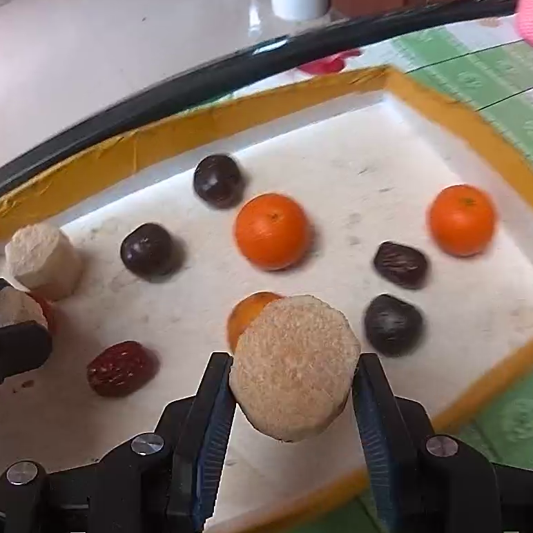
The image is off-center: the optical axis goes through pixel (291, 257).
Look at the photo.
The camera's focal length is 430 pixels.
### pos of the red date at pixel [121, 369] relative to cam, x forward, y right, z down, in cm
[16.2, -7.0, 4.7]

